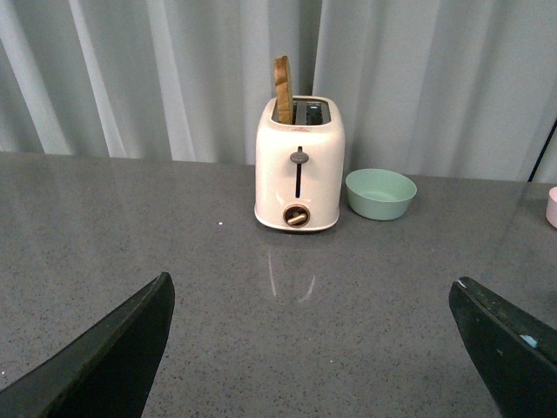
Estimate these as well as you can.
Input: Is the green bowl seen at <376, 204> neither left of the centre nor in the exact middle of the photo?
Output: Yes.
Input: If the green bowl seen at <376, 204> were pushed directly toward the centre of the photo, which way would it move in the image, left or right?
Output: Left.
